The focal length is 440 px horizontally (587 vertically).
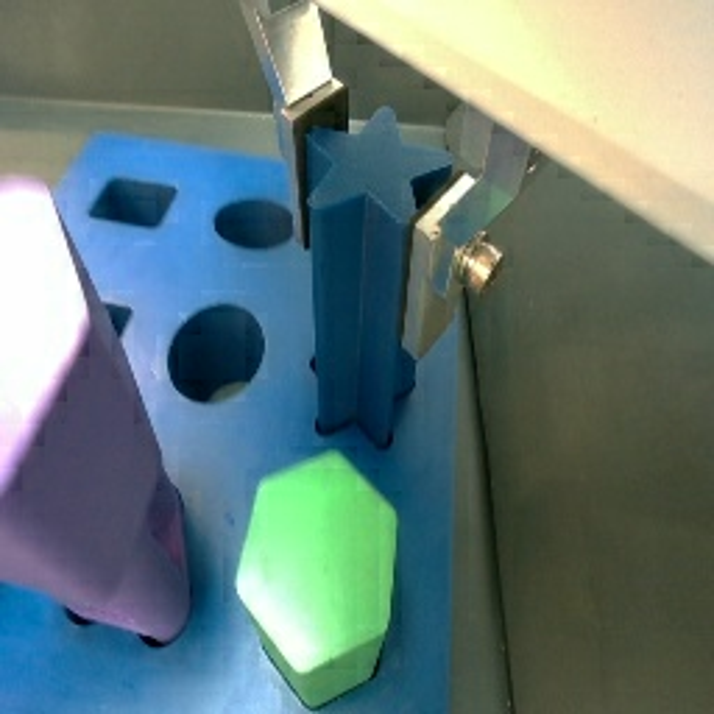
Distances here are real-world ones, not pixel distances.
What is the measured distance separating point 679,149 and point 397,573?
0.13 m

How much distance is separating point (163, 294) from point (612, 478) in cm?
20.8

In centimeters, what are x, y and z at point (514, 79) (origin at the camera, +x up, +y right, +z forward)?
(3.5, 2.8, 7.2)

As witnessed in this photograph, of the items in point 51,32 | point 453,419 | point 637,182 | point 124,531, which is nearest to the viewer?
point 637,182

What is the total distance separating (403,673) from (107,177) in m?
0.25

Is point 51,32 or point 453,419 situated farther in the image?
point 51,32

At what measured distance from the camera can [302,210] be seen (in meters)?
0.14

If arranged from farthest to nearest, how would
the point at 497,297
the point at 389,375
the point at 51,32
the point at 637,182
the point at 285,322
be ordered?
the point at 51,32
the point at 497,297
the point at 285,322
the point at 389,375
the point at 637,182

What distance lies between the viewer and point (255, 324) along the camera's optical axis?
0.21 m

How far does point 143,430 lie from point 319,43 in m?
0.09

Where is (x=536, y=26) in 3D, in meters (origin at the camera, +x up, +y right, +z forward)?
(0.040, 0.030, 0.069)

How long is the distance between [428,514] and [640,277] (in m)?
0.12

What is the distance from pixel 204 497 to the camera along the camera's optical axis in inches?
6.49

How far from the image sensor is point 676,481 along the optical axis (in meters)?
0.15

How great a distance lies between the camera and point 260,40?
0.12m

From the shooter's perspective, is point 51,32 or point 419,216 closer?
point 419,216

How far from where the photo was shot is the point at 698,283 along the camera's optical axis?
0.17 m

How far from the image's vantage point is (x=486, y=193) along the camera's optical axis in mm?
104

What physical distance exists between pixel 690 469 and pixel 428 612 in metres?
0.10

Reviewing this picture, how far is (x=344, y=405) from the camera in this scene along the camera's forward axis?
0.17 m

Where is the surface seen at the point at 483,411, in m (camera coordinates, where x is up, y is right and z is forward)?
(-0.022, 0.072, 0.233)

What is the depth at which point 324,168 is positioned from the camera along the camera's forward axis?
126mm

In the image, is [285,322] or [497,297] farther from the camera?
[497,297]
